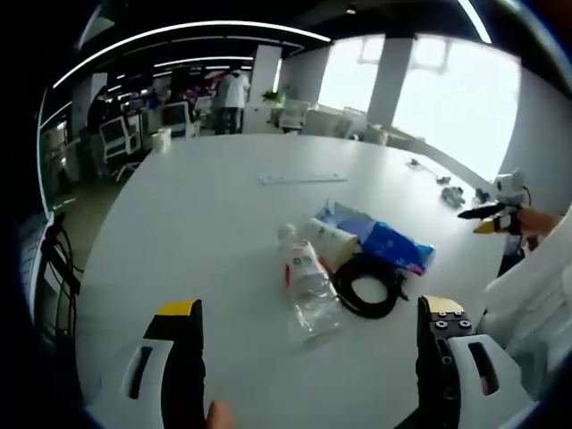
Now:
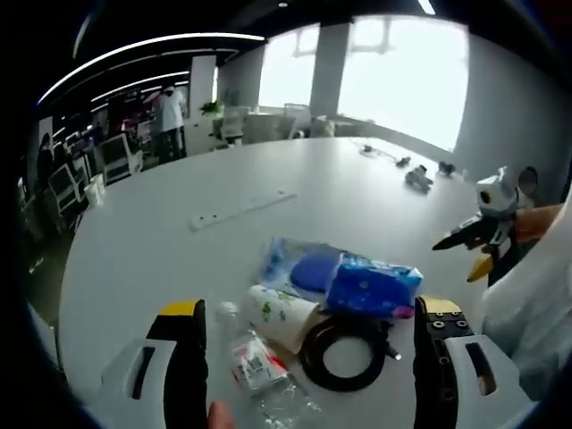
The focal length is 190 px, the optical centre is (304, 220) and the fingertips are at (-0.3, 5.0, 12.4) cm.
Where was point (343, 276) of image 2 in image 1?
[376, 233]
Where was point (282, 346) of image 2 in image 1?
[325, 263]
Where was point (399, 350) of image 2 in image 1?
[408, 296]
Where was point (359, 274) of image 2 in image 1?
[389, 234]
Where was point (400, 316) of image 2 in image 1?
[413, 271]
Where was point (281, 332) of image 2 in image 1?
[328, 249]
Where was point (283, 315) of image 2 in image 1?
[334, 235]
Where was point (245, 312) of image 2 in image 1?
[303, 231]
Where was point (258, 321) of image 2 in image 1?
[313, 238]
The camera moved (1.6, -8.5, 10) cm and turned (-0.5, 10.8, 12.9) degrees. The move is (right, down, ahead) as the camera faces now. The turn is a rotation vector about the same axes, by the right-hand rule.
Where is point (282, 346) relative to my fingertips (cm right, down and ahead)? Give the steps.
In image 1: (325, 263)
Lens distortion: too large to triangulate
Estimated depth ≈ 17.8 cm
Right of the camera ≈ -2.4 cm
Down from the camera ≈ 14.1 cm
Offset = (right, down, depth) - fingertips = (-2.4, 14.1, 17.8) - (-0.3, 5.0, 12.4) = (-2.1, 9.1, 5.4) cm
Between the fingers? no
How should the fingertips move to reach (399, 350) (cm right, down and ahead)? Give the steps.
In image 1: (408, 296)
Lens distortion: too large to triangulate
Estimated depth ≈ 19.7 cm
Right of the camera ≈ 13.5 cm
Down from the camera ≈ 18.5 cm
Offset = (right, down, depth) - fingertips = (13.5, 18.5, 19.7) - (-0.3, 5.0, 12.4) = (13.8, 13.5, 7.3) cm
Between the fingers? no
